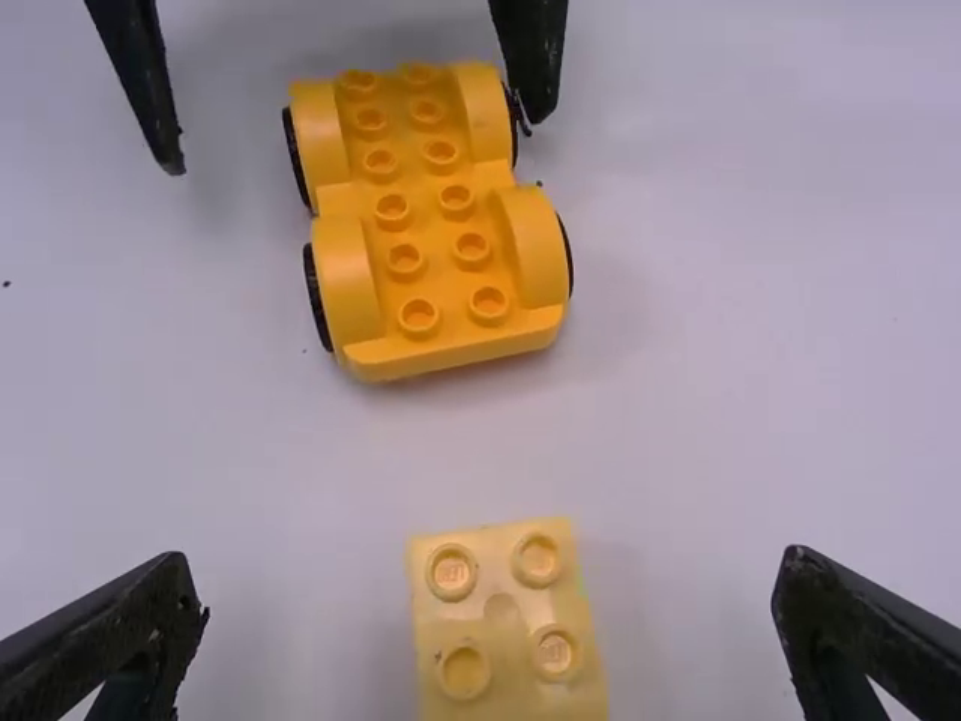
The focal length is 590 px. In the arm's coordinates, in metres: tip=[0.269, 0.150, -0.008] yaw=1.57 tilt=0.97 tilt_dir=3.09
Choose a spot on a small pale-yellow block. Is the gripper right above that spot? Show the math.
Small pale-yellow block: pixel (508, 628)
Going straight down, the gripper lands at: (482, 595)
Gap right in the image ≈ 0.004 m
Gap up in the image ≈ -0.006 m
Image right, in the arm's axes = (cos(yaw), sin(yaw)) = (cos(1.57), sin(1.57)) = (0.001, 1.000)
Image up, in the arm's axes = (-sin(yaw), cos(yaw)) = (-1.000, 0.001)
Move = gap right × image right + gap up × image up = 0.004 × (0.001, 1.000) + (-0.006) × (-1.000, 0.001) = (0.006, 0.004) m
Goal = tip + move = (0.269, 0.150) + (0.006, 0.004) = (0.275, 0.154) m
Distance to move = √(0.006² + 0.004²) = 0.007 m
Lined up (within 0.02 m)? 0.007 < 0.02, so yes
